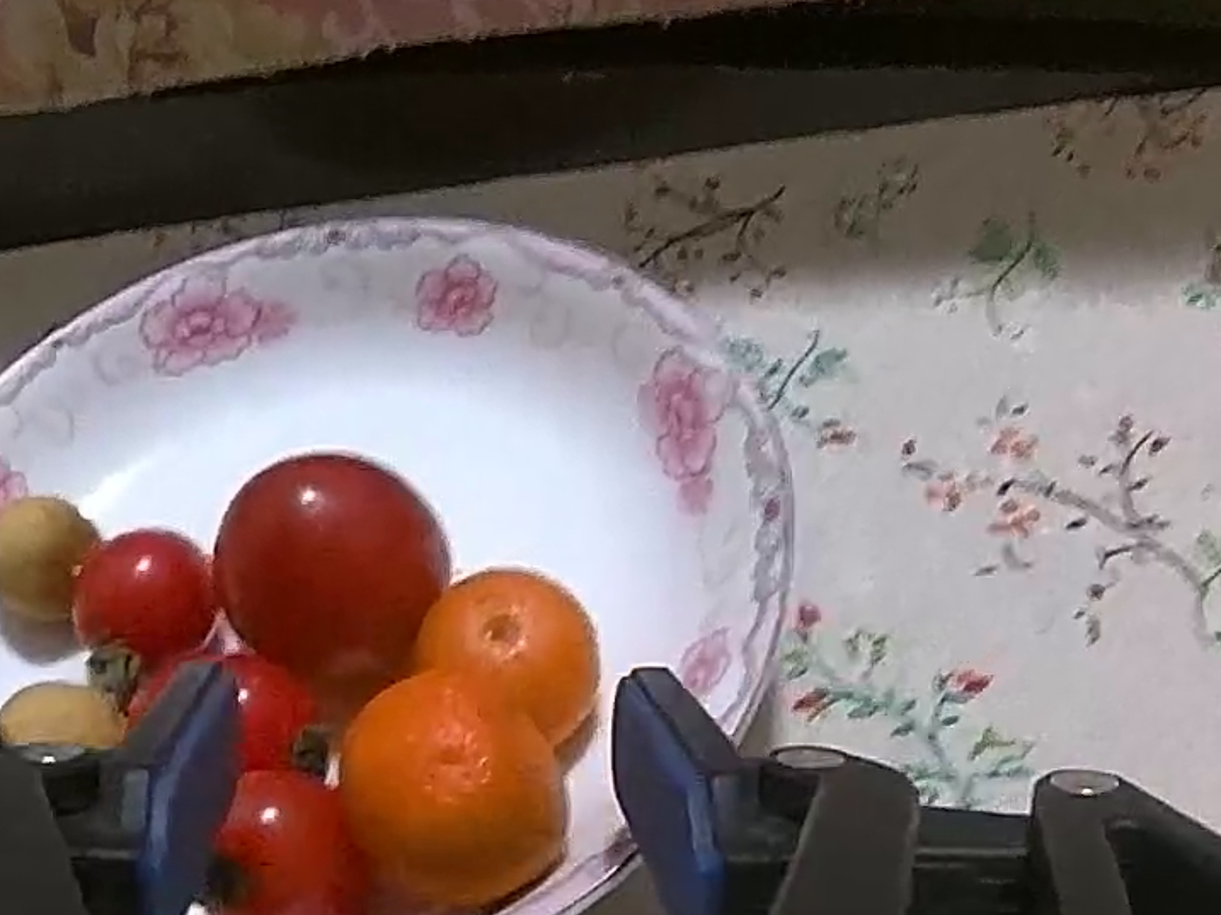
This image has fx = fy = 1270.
Query: Would the tan round fruit near (36, 542) mostly fit inside a crop of the image's right half?
1: yes
2: no
Result: 2
Query: Tap the orange near (453, 781) on its right side, camera view. Does the orange near (453, 781) end up closer or farther, relative to the tan round fruit near (36, 542)?
1: farther
2: closer
Result: 2
